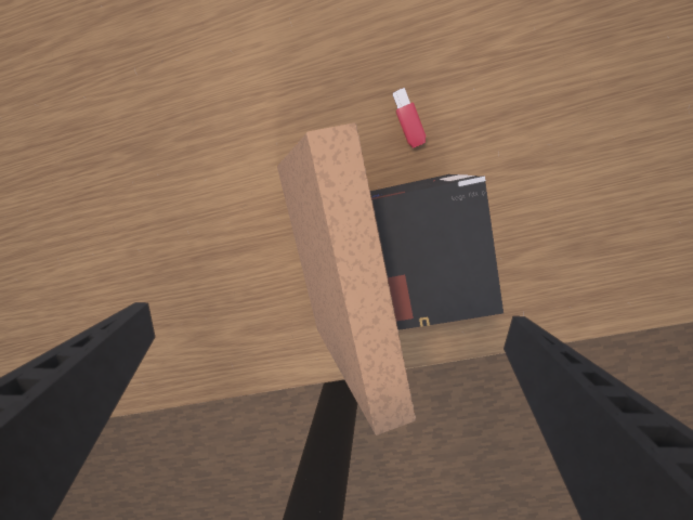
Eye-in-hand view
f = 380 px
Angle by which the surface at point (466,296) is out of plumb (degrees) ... 90
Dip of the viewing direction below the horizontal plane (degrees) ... 76
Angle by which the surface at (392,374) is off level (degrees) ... 21
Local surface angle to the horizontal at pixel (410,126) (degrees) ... 2
